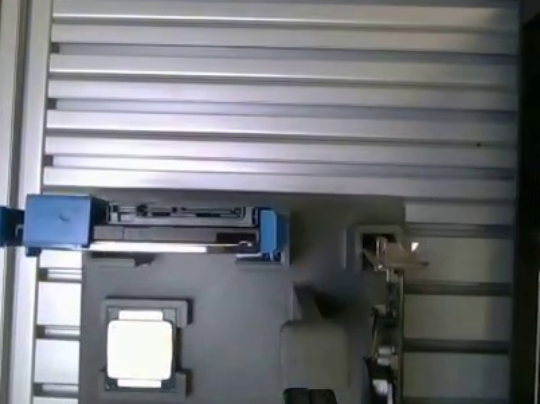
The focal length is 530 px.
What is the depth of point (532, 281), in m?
0.34
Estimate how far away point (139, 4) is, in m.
0.38
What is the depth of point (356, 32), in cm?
37.0
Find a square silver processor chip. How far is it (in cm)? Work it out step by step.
Position in the image: (139, 342)
Opposite edges: (106, 352), (173, 352)
Apparent size = 173 - 106 = 67 px
Physical size ~ 4.4 cm
Distance from the camera = focal length * physical size / apparent size = 530 * 4.4 / 67 = 34.8 cm
